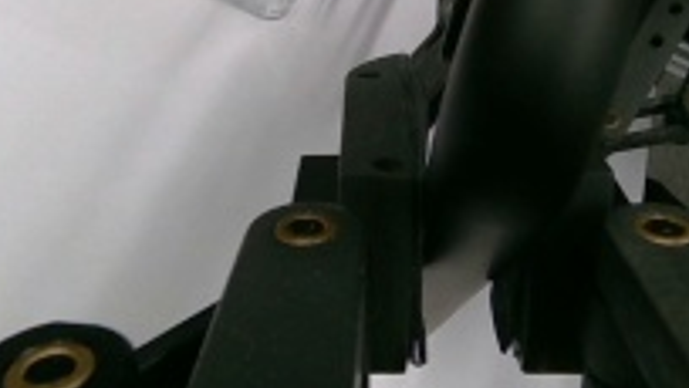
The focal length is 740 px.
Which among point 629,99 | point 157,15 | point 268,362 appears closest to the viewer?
point 268,362

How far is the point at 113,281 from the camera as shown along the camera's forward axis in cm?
23.7

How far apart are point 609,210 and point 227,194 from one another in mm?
191

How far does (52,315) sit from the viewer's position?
22.9cm

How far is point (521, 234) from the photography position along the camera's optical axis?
0.261 feet

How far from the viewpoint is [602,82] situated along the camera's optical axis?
0.066m

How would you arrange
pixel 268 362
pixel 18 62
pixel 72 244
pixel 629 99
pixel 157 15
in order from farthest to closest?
pixel 157 15, pixel 18 62, pixel 72 244, pixel 629 99, pixel 268 362

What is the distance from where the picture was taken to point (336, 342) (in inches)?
2.49

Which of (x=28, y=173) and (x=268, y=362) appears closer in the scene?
(x=268, y=362)

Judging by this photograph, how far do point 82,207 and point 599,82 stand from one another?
20.9 cm

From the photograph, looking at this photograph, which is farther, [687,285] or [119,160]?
[119,160]

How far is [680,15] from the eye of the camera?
17.2cm

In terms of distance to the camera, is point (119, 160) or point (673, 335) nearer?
point (673, 335)

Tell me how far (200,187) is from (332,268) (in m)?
0.191

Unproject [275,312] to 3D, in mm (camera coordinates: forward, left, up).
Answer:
(67, 6, -10)

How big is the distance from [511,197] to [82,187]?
0.201m

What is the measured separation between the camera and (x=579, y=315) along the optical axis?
3.37 inches

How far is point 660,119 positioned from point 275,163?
134 millimetres

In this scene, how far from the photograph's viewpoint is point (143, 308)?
0.236 m

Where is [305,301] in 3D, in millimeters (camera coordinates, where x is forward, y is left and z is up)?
(68, 3, -10)

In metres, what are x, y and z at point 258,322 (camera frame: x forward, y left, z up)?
(0.066, 0.007, -0.011)

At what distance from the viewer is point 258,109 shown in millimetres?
276
